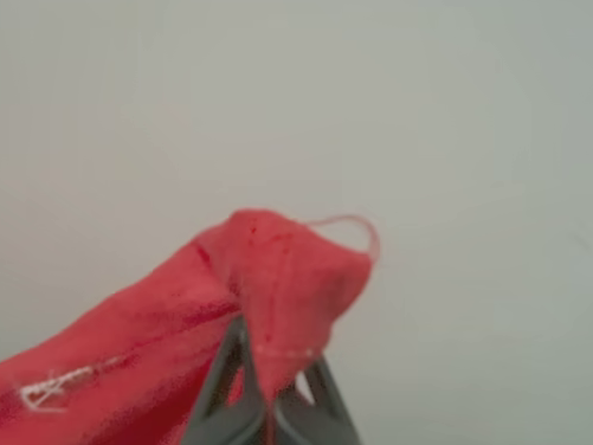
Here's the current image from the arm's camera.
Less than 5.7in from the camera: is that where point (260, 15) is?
no
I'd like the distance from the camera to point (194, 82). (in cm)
approximately 29.5cm
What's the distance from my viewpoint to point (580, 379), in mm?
approximately 334mm
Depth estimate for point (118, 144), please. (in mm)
approximately 312mm
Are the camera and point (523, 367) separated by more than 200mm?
yes
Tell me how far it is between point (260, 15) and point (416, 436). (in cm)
approximately 26.5cm
